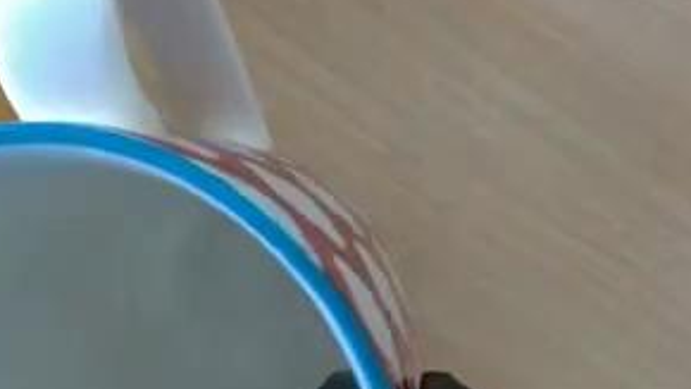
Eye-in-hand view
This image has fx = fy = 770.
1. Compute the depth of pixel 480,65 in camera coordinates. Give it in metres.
0.202
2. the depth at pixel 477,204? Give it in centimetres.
20.1
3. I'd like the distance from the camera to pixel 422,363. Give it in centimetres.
20.2
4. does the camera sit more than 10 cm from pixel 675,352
Yes
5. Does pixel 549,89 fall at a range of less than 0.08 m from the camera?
No
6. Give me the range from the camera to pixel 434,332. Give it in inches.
7.9
